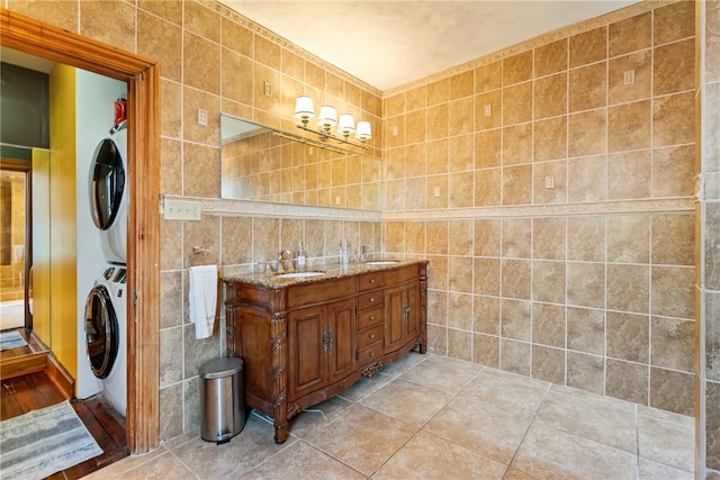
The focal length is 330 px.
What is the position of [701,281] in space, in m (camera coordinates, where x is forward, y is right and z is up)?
(1.11, 1.16, -0.14)

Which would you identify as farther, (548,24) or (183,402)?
(548,24)

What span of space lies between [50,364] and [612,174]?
482cm

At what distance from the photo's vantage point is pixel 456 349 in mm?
3043

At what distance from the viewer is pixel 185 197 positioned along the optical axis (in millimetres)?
1944

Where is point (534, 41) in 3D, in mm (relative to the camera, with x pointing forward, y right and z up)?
(2602, 1392, 1585)

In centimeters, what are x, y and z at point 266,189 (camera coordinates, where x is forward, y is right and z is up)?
(241, -69, 37)

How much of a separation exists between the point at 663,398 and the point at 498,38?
2.82 m

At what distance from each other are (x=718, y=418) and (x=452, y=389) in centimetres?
156

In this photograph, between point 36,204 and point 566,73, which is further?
point 36,204

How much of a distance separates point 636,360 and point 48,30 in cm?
382

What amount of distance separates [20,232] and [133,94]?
15.9 ft

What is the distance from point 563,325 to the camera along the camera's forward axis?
252 centimetres

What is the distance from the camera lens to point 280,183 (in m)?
2.54

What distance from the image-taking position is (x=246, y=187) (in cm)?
226

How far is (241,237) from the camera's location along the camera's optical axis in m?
2.24

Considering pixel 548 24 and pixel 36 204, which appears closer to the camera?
pixel 548 24

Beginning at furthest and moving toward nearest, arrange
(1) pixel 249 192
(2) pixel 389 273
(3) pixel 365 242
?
(3) pixel 365 242 > (2) pixel 389 273 > (1) pixel 249 192

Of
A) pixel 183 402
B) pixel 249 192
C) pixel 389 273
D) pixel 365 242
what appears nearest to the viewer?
pixel 183 402

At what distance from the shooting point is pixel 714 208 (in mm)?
1082

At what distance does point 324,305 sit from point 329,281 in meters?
0.15

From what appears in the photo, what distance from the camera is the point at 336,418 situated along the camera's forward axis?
6.81 ft

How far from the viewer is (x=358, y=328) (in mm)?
2354
